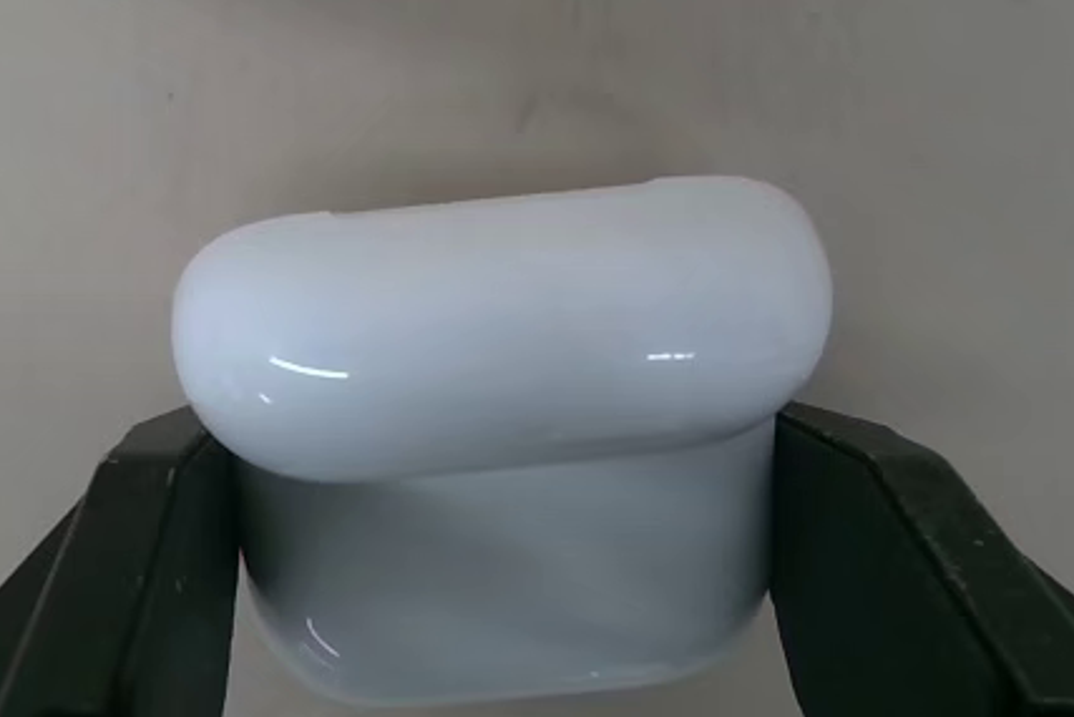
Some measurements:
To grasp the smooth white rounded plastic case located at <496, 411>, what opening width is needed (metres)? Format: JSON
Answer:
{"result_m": 0.045}
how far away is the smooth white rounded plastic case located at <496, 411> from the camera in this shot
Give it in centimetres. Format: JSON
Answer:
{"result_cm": 7.6}
